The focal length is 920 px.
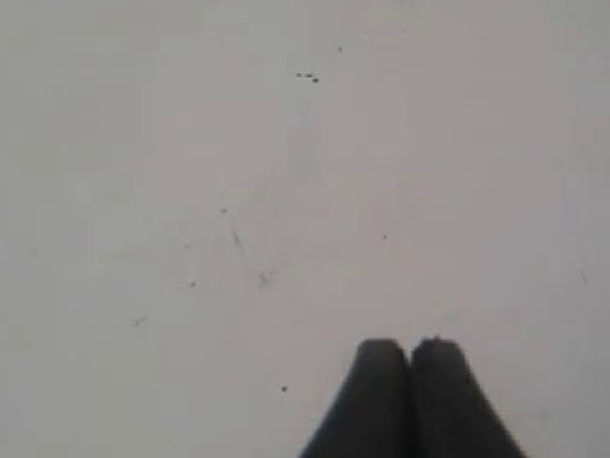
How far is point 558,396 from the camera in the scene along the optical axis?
0.223m

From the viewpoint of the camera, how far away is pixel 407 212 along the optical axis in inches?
10.33

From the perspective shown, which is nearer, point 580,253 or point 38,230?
point 580,253

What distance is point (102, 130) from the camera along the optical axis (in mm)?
301

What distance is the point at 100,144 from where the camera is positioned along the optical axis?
0.297 m

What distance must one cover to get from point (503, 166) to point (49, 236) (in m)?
0.133

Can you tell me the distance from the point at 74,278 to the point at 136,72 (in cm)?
8.1

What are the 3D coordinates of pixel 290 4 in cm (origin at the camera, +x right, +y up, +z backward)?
(-0.5, 7.9, -32.4)

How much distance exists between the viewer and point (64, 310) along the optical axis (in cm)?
26.3

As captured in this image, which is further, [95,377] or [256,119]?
[256,119]

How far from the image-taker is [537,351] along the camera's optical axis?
0.231m

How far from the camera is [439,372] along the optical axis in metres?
0.105

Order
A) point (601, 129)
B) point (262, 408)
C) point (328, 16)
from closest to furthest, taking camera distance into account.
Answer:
point (262, 408) < point (601, 129) < point (328, 16)

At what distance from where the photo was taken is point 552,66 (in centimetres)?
28.6

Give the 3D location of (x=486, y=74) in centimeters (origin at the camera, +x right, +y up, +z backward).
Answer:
(5.8, 4.9, -28.9)

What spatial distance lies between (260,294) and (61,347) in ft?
0.175

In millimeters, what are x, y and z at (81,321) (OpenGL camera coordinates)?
(-59, -24, -259)

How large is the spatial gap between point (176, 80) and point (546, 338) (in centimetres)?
15.1

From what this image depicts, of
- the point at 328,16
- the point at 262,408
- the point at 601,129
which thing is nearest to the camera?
the point at 262,408

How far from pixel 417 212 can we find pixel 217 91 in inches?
3.28

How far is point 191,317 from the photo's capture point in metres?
0.254

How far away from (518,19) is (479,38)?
0.052 feet
